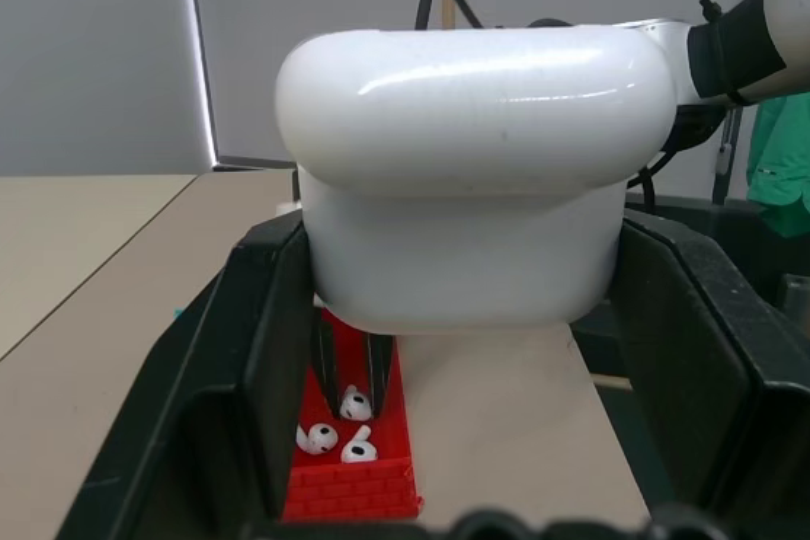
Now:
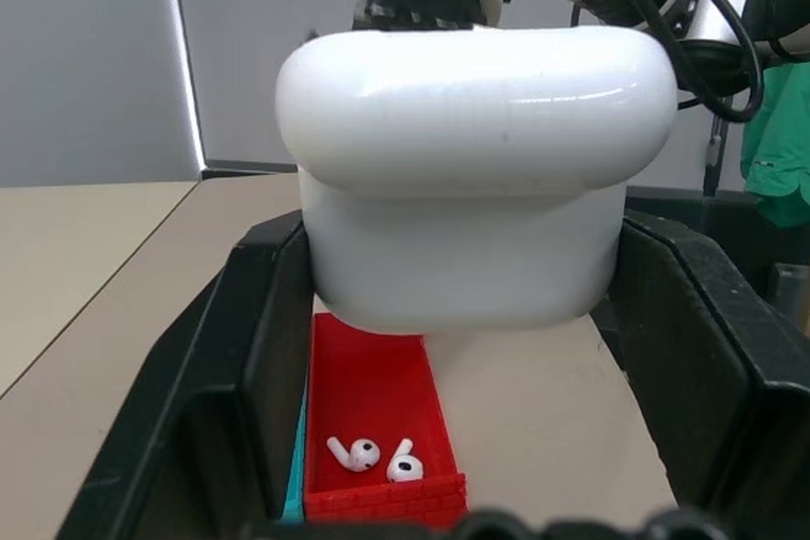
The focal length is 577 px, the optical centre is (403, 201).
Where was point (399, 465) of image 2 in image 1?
[352, 449]
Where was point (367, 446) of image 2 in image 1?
[324, 430]
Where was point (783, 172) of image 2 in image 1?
[785, 181]
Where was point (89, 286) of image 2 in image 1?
[83, 271]
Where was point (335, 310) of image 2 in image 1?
on the gripper
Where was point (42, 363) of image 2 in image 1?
[31, 342]
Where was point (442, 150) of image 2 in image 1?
moved
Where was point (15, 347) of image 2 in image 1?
[7, 326]
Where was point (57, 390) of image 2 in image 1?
[42, 368]
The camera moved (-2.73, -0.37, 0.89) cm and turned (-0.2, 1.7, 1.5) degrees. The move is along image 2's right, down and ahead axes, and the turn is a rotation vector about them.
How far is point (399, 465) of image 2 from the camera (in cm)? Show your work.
Same point in image 1: (352, 449)
Lens distortion: small
Corrected for the turn = (352, 449) rotated by (0.2, -1.7, -1.5) degrees = (341, 449)
Shift in x = 341 - 399 = -58 px
Pixels from centre = 341 - 403 = -62 px
Depth = (focal length * move right - pixels from centre * move ahead) / shift = (577 * (-2.73) - (-62) * 0.89) / (-58) = (-1575.21 - (-55.18)) / (-58) = -1520.03 / (-58) = 26.2 cm
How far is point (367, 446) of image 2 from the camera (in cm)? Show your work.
Same point in image 1: (324, 430)
Lens distortion: small
Corrected for the turn = (324, 430) rotated by (0.2, -1.7, -1.5) degrees = (313, 431)
Shift in x = 313 - 367 = -54 px
Pixels from centre = 313 - 403 = -90 px
Depth = (focal length * move right - pixels from centre * move ahead) / shift = (577 * (-2.73) - (-90) * 0.89) / (-54) = (-1575.21 - (-80.1)) / (-54) = -1495.11 / (-54) = 27.7 cm
